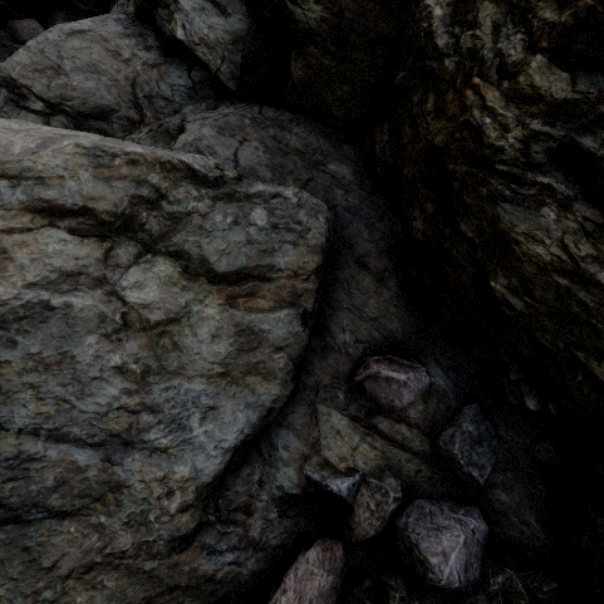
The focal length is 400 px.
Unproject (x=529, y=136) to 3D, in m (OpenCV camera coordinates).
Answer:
(1.50, -1.10, 2.46)

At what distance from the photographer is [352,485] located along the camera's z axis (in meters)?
3.42

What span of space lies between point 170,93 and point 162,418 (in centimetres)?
474

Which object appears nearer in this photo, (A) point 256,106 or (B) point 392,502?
(B) point 392,502

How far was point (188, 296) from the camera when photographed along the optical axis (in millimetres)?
3103

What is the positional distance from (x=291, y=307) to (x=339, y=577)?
210 centimetres

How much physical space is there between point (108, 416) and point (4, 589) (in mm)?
1132

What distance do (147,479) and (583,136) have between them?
3750 mm

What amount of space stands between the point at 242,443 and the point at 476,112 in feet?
9.87

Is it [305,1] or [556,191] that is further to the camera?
[305,1]

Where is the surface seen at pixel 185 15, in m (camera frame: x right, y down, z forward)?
(-1.70, -4.21, 5.66)

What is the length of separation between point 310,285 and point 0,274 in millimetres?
2165

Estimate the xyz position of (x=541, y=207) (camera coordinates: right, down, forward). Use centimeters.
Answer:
(172, -68, 270)

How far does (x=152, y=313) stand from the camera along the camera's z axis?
9.65ft

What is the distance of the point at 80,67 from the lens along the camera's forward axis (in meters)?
5.83

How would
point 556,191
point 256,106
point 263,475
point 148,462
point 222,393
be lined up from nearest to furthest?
point 556,191 → point 148,462 → point 222,393 → point 263,475 → point 256,106

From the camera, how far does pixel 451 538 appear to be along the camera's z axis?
3.14 meters

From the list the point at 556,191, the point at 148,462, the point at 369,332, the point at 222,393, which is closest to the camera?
the point at 556,191

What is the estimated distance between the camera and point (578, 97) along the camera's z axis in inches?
90.8

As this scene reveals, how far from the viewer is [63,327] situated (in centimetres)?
271

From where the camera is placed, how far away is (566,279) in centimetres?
265

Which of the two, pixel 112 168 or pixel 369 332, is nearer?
pixel 112 168

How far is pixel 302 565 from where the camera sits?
316 cm
